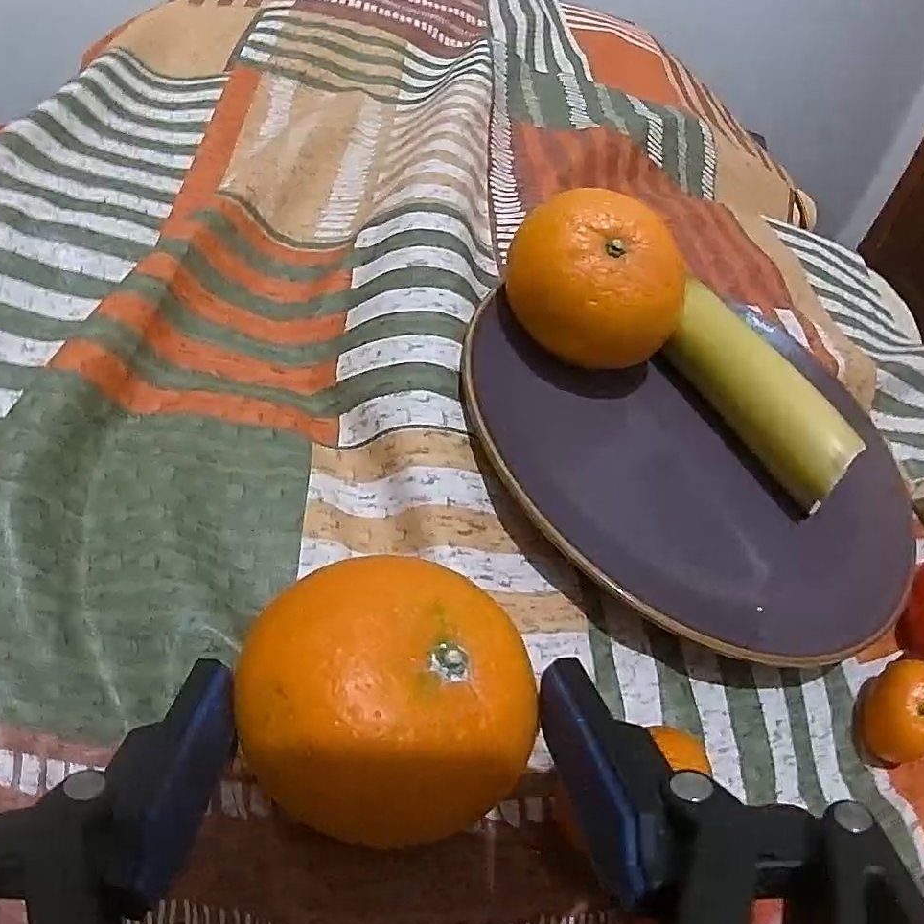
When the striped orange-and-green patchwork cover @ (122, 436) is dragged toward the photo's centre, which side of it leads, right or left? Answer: right
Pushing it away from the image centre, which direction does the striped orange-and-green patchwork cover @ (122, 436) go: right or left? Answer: left
